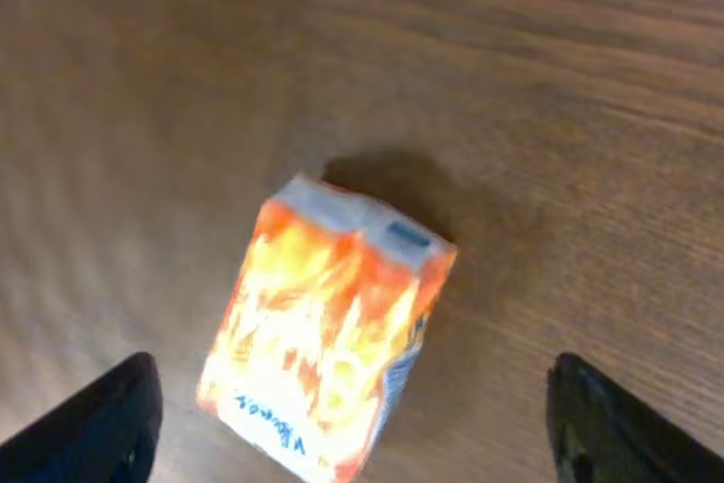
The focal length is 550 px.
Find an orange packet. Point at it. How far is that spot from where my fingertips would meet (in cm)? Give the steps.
Where the fingertips would meet: pixel (344, 384), depth ≈ 9.5 cm
Orange packet: pixel (344, 270), depth ≈ 13.9 cm
Ahead = object depth - fingertip depth = 13.9 - 9.5 = 4.4 cm
Right of the fingertips ≈ 0.0 cm
Down from the fingertips ≈ -1.3 cm
Distance = √(ahead² + right² + down²) = √(4.4² + 0.0² + (-1.3)²) = 4.6 cm
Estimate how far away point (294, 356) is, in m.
0.149
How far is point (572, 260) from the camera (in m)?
0.137
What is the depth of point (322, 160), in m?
0.169
